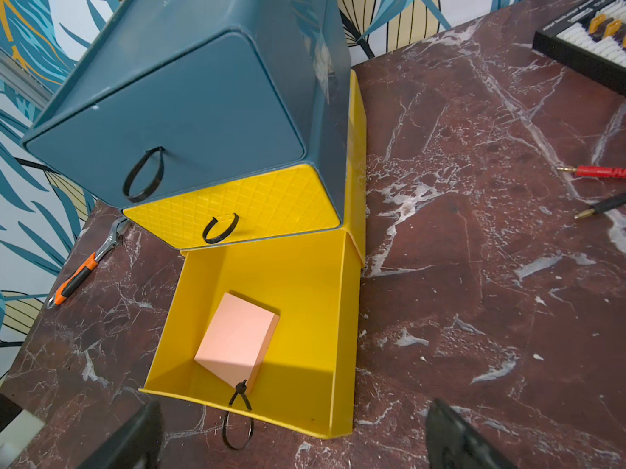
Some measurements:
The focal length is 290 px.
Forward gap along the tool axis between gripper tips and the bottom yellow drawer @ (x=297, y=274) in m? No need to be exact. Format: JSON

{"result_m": 0.21}

